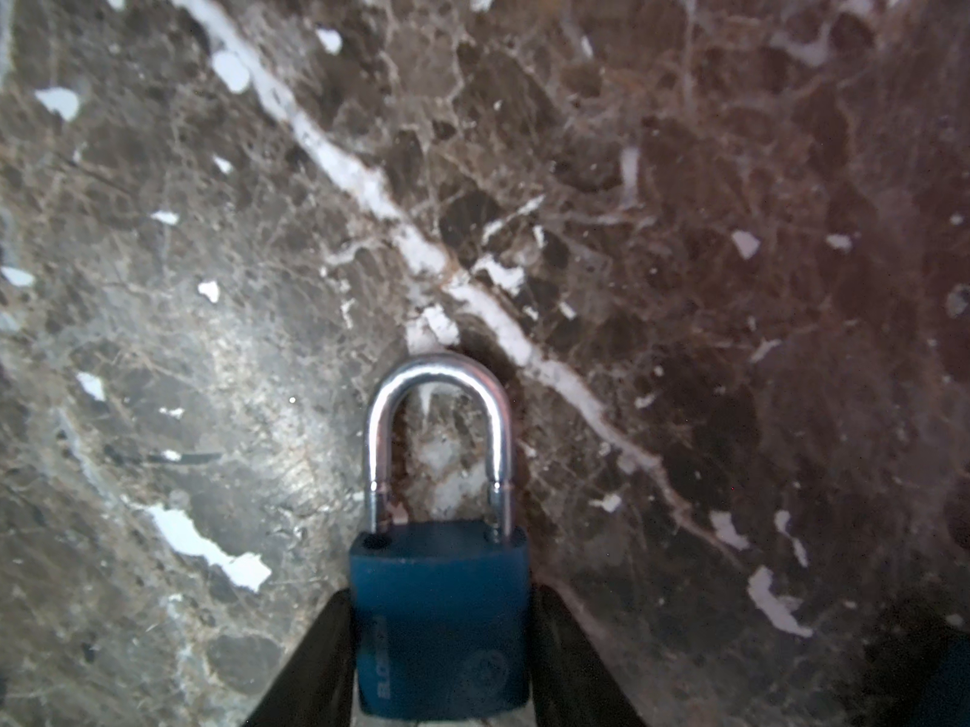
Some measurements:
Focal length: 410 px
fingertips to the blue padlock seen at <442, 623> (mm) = 14
